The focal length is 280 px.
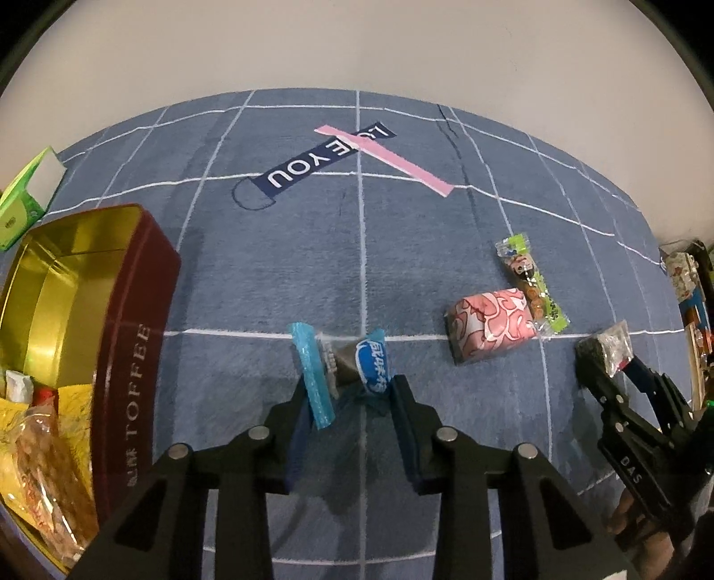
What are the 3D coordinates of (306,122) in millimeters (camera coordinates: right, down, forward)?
(-43, -175, 214)

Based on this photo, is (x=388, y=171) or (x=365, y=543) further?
(x=388, y=171)

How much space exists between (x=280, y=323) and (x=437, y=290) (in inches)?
3.67

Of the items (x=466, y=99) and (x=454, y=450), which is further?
(x=466, y=99)

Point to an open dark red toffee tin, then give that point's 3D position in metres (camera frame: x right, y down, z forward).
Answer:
(129, 321), at (-0.107, 0.007, 0.099)

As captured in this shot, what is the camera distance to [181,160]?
0.609ft

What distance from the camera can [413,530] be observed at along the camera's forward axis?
10.6 cm

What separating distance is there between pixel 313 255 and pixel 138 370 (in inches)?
4.71

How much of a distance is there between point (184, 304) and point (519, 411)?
21.2cm

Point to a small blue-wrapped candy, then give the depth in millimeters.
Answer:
(343, 363), 111 millimeters

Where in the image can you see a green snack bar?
(531, 286)

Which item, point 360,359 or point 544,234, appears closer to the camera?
point 360,359

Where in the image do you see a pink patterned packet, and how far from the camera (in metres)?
(491, 330), 0.128 metres

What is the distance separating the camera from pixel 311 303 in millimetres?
149

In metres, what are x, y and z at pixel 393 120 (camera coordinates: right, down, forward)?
(0.042, -0.190, 0.230)

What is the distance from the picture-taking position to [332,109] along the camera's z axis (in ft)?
0.750

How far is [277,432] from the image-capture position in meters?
0.078

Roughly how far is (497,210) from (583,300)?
110 mm

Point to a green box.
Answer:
(26,196)

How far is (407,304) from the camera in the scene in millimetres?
154

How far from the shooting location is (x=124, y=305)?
0.311 ft

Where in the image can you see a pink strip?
(388,155)

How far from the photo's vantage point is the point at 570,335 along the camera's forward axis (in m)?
0.160
